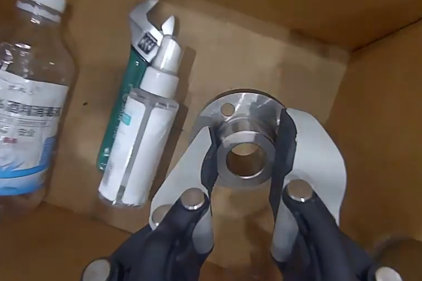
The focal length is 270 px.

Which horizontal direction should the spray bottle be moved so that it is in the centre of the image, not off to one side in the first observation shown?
right

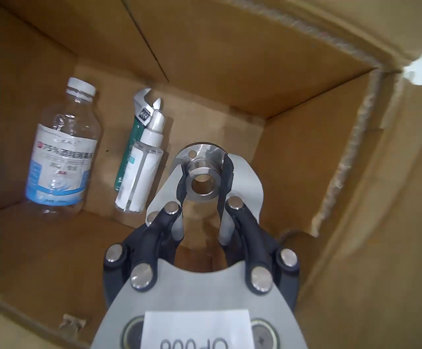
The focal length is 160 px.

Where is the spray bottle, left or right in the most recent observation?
left

